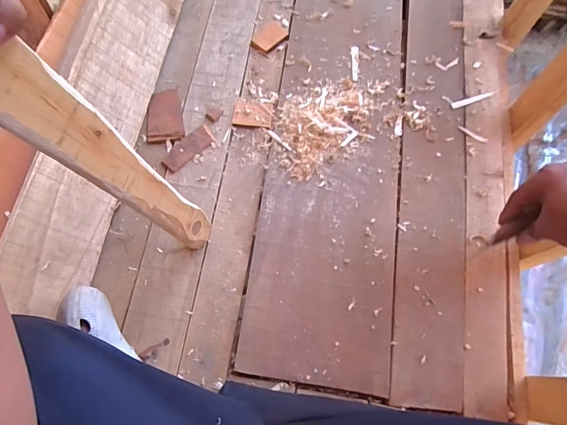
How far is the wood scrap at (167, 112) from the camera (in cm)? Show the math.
Edge pixels: (164, 90), (164, 141)
Actual size ≈ 8.4 cm
Apparent size = 141 - 90 = 51 px
Focal length ≈ 380 px
Depth = focal length * actual size / apparent size = 380 * 8.4 / 51 = 62.6 cm
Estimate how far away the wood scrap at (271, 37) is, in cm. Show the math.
Edge pixels: (255, 48), (282, 25)
Actual size ≈ 6.4 cm
Apparent size = sqrt((282 - 255)^2 + (48 - 25)^2) = 35 px
Depth = focal length * actual size / apparent size = 380 * 6.4 / 35 = 69.5 cm
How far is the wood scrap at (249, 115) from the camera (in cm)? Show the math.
Edge pixels: (233, 112), (273, 116)
Actual size ≈ 6.5 cm
Apparent size = sqrt((273 - 233)^2 + (116 - 112)^2) = 40 px
Depth = focal length * actual size / apparent size = 380 * 6.5 / 40 = 61.8 cm
